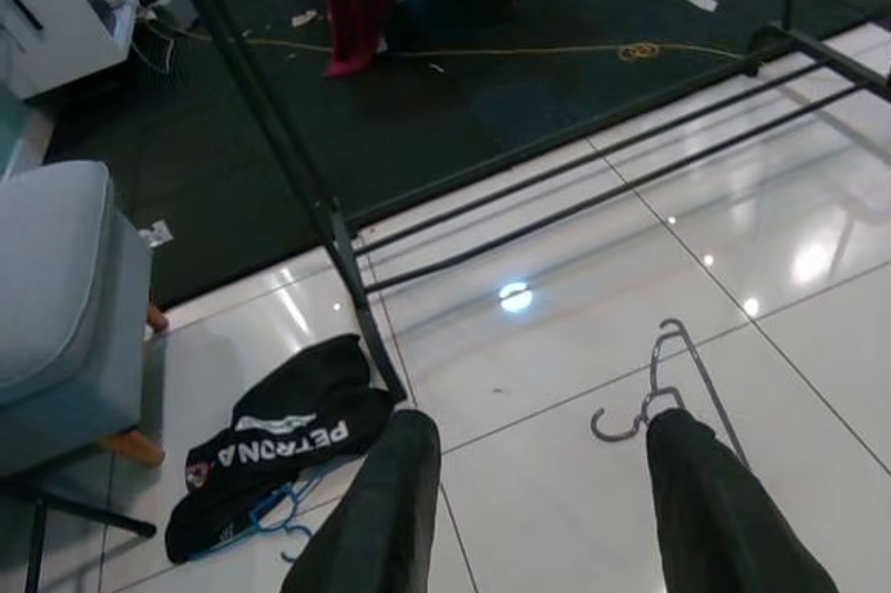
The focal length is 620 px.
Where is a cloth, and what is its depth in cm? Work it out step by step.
Position in the image: (315, 412)
Edge pixels: (181, 501), (368, 378)
Apparent span = √((368 - 181)² + (501 - 378)²) = 224 px
Real span ≈ 34.2 cm
Distance = focal length × real span / apparent span = 620 × 34.2 / 224 = 94.7 cm
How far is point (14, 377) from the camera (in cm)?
76.8
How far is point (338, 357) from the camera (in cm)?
103.5
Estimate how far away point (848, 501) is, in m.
0.760
